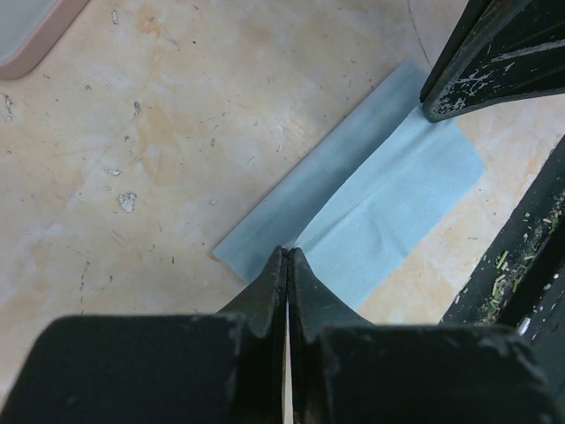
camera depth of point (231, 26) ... 17 cm
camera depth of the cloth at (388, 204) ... 18 cm
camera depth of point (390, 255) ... 18 cm
